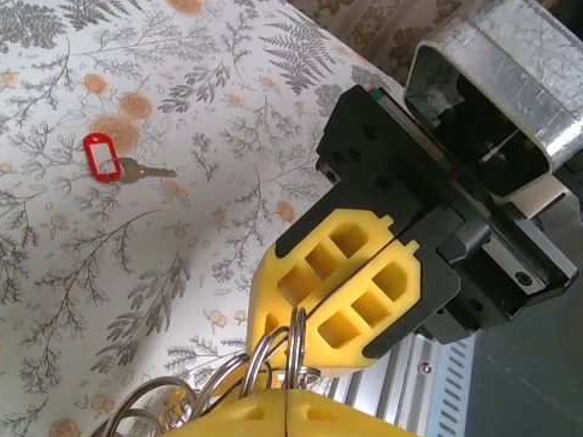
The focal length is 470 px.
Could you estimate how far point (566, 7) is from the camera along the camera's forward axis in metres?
0.171

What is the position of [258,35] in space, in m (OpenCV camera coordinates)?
(-0.039, -0.214, 0.558)

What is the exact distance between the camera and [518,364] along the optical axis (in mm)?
474

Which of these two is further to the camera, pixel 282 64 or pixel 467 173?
pixel 282 64

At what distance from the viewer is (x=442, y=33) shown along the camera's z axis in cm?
10.8

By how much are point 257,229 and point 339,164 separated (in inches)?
8.92

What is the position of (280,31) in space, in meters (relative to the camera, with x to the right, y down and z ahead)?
(-0.015, -0.228, 0.583)

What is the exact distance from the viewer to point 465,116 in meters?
0.130

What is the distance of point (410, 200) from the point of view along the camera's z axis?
0.160m

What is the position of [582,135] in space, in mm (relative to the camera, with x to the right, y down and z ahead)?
(61, -17, 101)

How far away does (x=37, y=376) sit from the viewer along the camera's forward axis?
27.4 centimetres

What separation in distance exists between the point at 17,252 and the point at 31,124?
0.112 m

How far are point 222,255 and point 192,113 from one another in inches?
5.88

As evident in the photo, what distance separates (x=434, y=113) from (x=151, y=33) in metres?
0.412

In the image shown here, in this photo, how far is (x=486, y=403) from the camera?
42.8 cm

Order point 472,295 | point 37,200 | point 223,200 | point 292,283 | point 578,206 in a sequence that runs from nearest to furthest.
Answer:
point 292,283 → point 472,295 → point 37,200 → point 223,200 → point 578,206

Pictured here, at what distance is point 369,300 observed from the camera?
0.493 ft

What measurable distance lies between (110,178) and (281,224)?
151 mm

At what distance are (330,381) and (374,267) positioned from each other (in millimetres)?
244

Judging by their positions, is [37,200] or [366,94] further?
[37,200]

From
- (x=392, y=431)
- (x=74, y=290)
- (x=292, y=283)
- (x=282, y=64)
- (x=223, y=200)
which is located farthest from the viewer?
(x=282, y=64)

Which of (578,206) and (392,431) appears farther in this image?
(578,206)

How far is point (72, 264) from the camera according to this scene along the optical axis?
319mm
